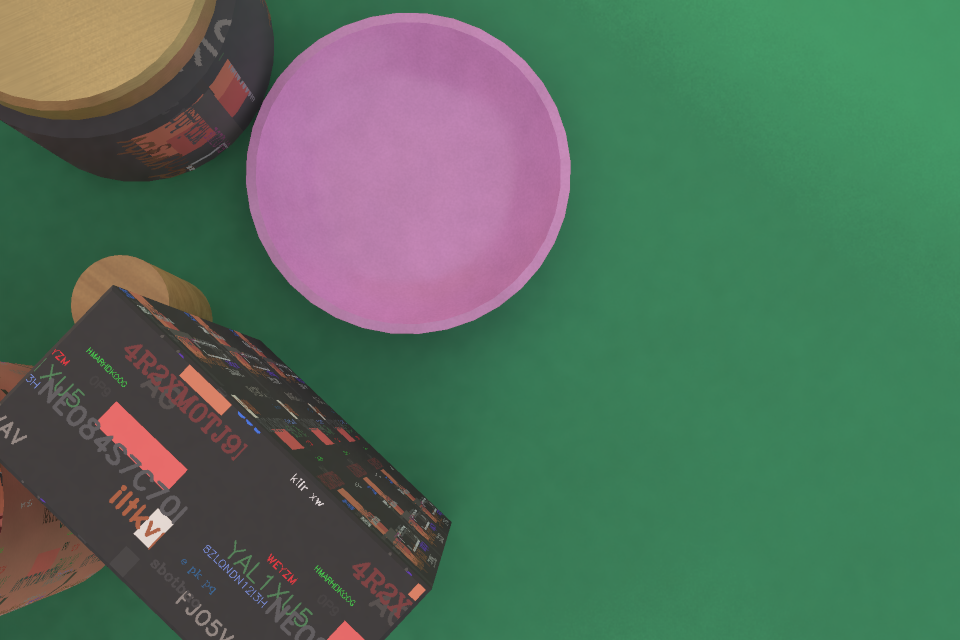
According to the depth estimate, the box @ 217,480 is 264 millimetres from the camera.
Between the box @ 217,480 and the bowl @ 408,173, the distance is 200 millimetres.
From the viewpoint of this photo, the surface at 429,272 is 444 millimetres away.
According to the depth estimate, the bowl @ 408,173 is 447 millimetres from the camera.
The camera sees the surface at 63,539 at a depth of 362 millimetres.
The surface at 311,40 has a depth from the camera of 454 millimetres.
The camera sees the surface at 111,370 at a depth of 266 millimetres.
